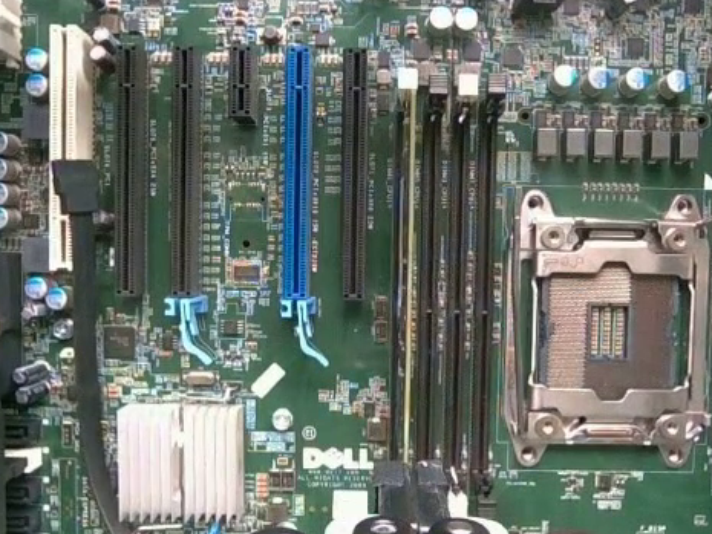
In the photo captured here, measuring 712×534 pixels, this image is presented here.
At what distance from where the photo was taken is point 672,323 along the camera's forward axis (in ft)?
0.73

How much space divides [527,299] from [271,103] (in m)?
0.12

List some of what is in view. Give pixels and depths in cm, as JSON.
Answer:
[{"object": "thin ram stick", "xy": [408, 288], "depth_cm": 22.3}]

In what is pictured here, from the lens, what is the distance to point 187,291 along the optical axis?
0.22m

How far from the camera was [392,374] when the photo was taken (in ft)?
0.74

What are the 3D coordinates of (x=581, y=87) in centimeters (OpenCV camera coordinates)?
(8.4, -6.7, 22.4)

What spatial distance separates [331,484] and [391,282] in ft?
0.26

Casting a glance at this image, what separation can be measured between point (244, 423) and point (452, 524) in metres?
0.13

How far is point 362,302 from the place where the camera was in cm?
22.6

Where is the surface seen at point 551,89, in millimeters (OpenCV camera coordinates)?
(72, -66, 222)

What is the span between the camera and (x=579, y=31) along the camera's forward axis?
0.22 metres

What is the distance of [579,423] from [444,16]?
0.16m

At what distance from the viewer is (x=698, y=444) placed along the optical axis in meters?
0.23

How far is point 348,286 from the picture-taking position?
0.22 m

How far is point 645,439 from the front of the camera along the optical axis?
22.1 cm
